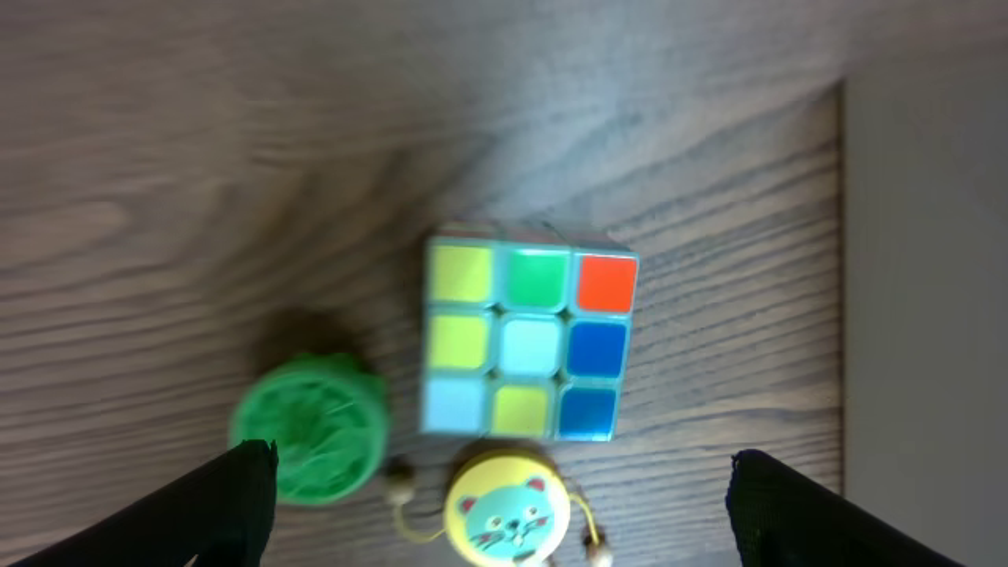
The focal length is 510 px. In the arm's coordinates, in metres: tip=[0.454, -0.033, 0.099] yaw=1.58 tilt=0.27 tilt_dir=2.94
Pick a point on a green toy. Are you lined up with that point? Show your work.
Green toy: pixel (312, 408)
Where the gripper would land: (493, 375)
Offset right in the picture ~ -0.061 m
Offset up in the picture ~ -0.024 m
Picture right, in the arm's axes = (cos(yaw), sin(yaw)) = (cos(1.58), sin(1.58)) = (-0.009, 1.000)
Picture up, in the arm's axes = (-sin(yaw), cos(yaw)) = (-1.000, -0.009)
Move = offset right * picture right + offset up * picture up = -0.061 * (-0.009, 1.000) + (-0.024) * (-1.000, -0.009) = (0.025, -0.061) m
Goal = tip + move = (0.454, -0.033) + (0.025, -0.061) = (0.479, -0.094) m
Distance to move = sqrt(0.025**2 + (-0.061)**2) = 0.066 m
Lined up (within 0.02 m)? 0.066 >= 0.02, so no
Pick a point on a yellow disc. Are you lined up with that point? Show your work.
Yellow disc: pixel (509, 498)
Where the gripper would land: (493, 375)
Offset right in the picture ~ 0.008 m
Offset up in the picture ~ -0.071 m
Picture right, in the arm's axes = (cos(yaw), sin(yaw)) = (cos(1.58), sin(1.58)) = (-0.009, 1.000)
Picture up, in the arm's axes = (-sin(yaw), cos(yaw)) = (-1.000, -0.009)
Move = offset right * picture right + offset up * picture up = 0.008 * (-0.009, 1.000) + (-0.071) * (-1.000, -0.009) = (0.071, 0.009) m
Goal = tip + move = (0.454, -0.033) + (0.071, 0.009) = (0.525, -0.024) m
Distance to move = sqrt(0.071**2 + 0.009**2) = 0.072 m
Lined up (within 0.02 m)? 0.072 >= 0.02, so no
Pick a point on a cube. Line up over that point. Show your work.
Cube: pixel (529, 281)
Where the gripper would land: (493, 375)
Offset right in the picture ~ 0.009 m
Offset up in the picture ~ 0.027 m
Picture right, in the arm's axes = (cos(yaw), sin(yaw)) = (cos(1.58), sin(1.58)) = (-0.009, 1.000)
Picture up, in the arm's axes = (-sin(yaw), cos(yaw)) = (-1.000, -0.009)
Move = offset right * picture right + offset up * picture up = 0.009 * (-0.009, 1.000) + 0.027 * (-1.000, -0.009) = (-0.027, 0.009) m
Goal = tip + move = (0.454, -0.033) + (-0.027, 0.009) = (0.427, -0.024) m
Distance to move = sqrt((-0.027)**2 + 0.009**2) = 0.028 m
Lined up before moving (within 0.02 m)? 0.028 >= 0.02, so no
